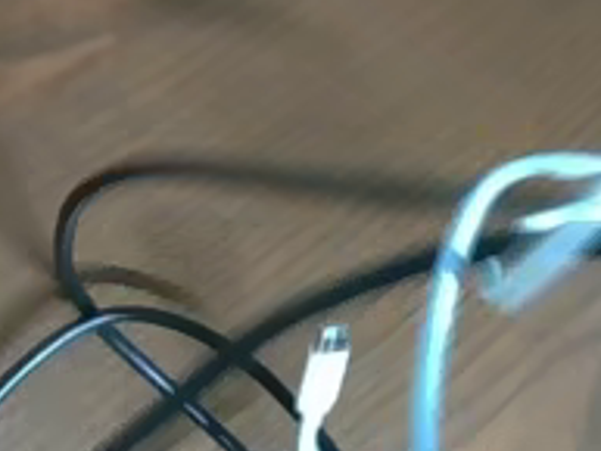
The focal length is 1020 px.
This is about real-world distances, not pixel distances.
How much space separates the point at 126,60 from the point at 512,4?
15.0 centimetres

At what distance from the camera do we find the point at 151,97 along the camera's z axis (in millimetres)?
299

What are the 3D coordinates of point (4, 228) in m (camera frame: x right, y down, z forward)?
(-0.079, 0.001, 0.273)

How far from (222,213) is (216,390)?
0.053 metres

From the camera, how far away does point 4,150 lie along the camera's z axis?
276mm

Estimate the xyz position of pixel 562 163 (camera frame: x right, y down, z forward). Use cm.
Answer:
(9.6, -2.2, 37.0)

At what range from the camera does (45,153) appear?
0.281 meters

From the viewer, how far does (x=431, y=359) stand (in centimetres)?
32.9

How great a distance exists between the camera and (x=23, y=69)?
282 millimetres

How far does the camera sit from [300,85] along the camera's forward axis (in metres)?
0.323

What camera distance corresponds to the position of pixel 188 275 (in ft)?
0.967

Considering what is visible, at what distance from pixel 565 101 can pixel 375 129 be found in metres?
0.085

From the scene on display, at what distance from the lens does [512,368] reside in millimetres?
345

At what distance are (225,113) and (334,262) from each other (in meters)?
0.057

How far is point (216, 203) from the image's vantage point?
30.3 centimetres

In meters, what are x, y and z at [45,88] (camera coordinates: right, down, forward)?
(-0.070, -0.037, 0.284)
